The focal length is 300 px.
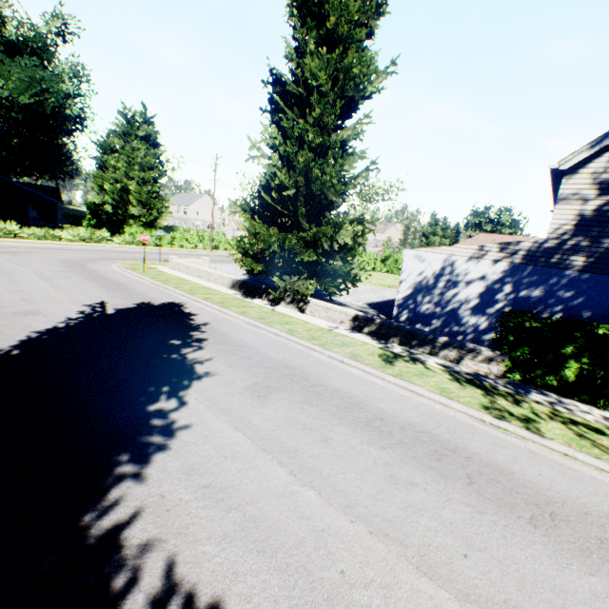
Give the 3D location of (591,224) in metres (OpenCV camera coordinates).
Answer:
(9.55, -2.68, 10.14)

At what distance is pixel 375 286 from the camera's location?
26797 millimetres

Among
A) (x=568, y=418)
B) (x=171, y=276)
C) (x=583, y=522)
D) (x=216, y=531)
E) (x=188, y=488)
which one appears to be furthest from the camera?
(x=171, y=276)

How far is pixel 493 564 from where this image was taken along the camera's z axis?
361 centimetres

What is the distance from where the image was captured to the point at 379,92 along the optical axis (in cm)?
1416

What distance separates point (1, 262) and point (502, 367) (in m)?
24.2

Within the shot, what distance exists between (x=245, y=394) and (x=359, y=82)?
41.6 feet

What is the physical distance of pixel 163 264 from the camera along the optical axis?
23.2 meters

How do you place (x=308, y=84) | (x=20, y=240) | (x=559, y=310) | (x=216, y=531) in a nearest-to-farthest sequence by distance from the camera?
(x=216, y=531)
(x=559, y=310)
(x=308, y=84)
(x=20, y=240)

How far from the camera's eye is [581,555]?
12.7ft

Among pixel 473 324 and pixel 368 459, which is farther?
pixel 473 324

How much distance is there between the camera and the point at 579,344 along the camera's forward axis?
321 inches

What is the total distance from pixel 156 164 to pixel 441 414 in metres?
76.7

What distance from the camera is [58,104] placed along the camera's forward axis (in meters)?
24.0

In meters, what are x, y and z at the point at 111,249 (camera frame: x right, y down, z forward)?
(-18.18, -5.16, 28.73)

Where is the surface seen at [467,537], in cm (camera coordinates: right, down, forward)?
(210, 299, 392)

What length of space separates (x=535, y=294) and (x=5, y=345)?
16314 mm

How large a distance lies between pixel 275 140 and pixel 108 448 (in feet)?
40.5

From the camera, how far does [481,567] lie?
355 cm

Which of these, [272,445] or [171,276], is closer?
[272,445]

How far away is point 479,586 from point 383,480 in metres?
1.57

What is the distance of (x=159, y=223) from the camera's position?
1784 inches

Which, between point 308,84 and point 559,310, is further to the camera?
point 308,84
